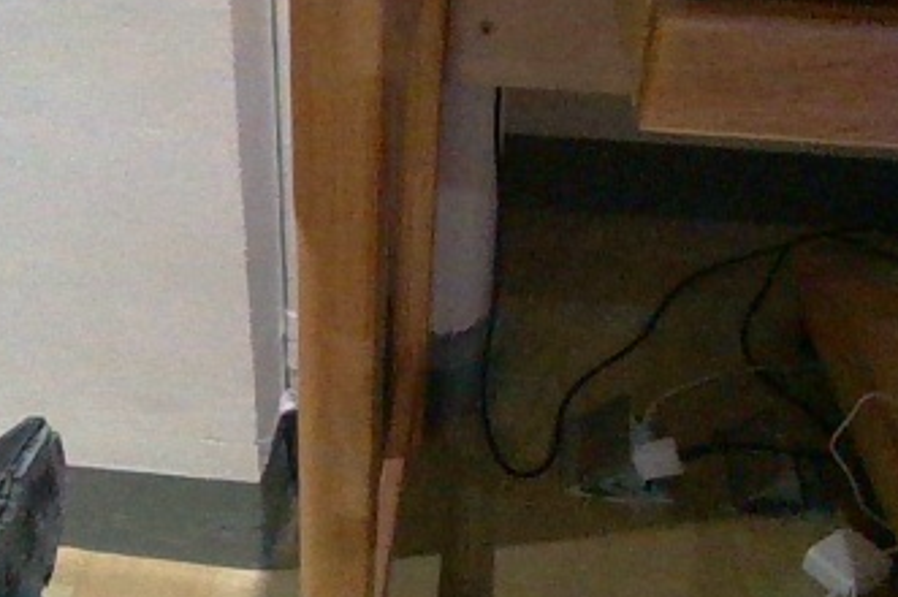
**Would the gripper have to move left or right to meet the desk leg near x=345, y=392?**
Left

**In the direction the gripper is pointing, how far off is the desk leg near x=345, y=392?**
33 centimeters

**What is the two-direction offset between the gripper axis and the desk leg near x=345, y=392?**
3 centimeters left, then 25 centimeters down

